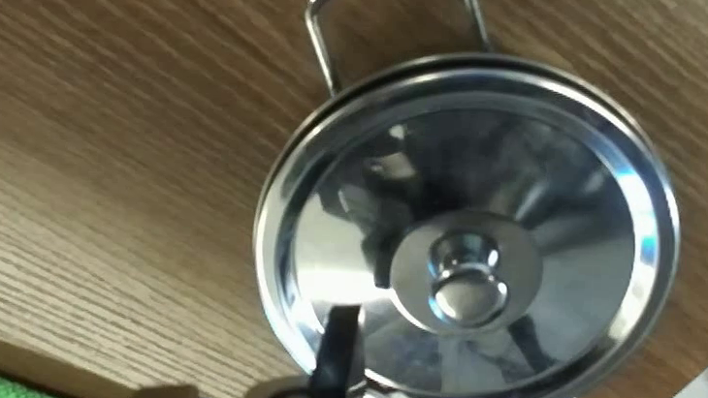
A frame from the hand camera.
[request] distance from camera to the point at (308, 357)?
1. 7 inches
2. 3 inches
3. 5 inches
4. 11 inches
[reply] 1.
[request] Please estimate how far the point at (174, 27) lies from the point at (308, 357).
1. 2 inches
2. 6 inches
3. 11 inches
4. 3 inches
[reply] 4.
[request] Order the point at (563, 105) and the point at (367, 328) by distance to the camera: which is closest?
1. the point at (563, 105)
2. the point at (367, 328)
[reply] 1.
